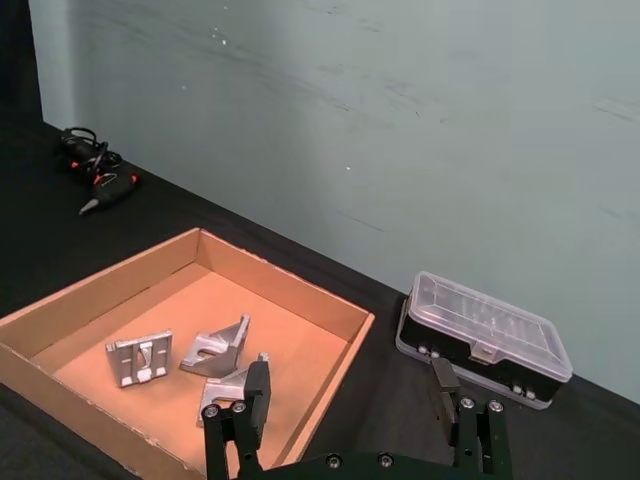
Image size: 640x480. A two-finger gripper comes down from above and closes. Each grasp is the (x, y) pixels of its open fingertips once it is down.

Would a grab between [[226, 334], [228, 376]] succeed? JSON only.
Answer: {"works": true}

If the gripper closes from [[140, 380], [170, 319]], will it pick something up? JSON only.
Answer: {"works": false, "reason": "misses"}

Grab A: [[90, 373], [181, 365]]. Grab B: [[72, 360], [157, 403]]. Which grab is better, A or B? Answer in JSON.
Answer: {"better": "A", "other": "slips"}

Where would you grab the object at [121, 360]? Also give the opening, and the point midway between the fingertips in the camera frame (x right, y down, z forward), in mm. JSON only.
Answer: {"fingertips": [[79, 385], [190, 355]], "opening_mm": 72, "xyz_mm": [-124, 88, 269]}

